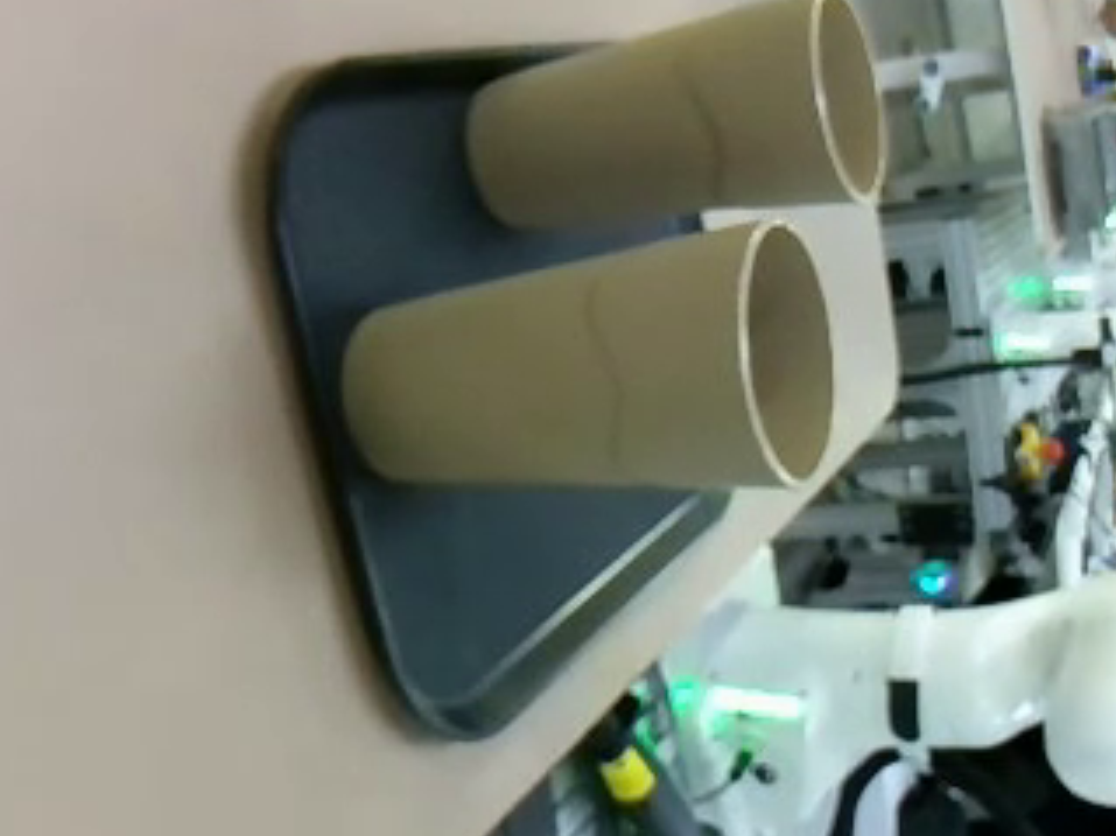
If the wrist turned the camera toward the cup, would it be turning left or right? Right.
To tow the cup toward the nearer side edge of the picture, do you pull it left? No.
